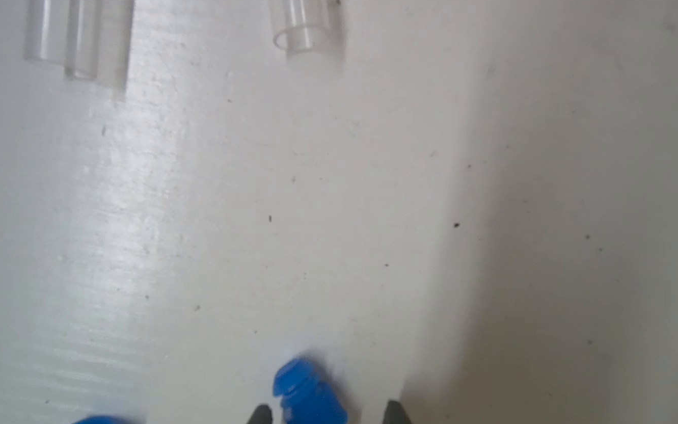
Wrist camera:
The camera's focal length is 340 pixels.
> what is distance of the spot at <77, 130> to the camera
Use cm.
Approximately 9.2 centimetres
> what is distance of the spot at <323, 78> to the camera
Use cm.
Approximately 9.8 centimetres
> what is distance of the spot at <348, 102> to the camera
Use cm.
Approximately 10.0 centimetres
> what is distance of the spot at <283, 174> to the camera
Use cm.
Approximately 9.9 centimetres
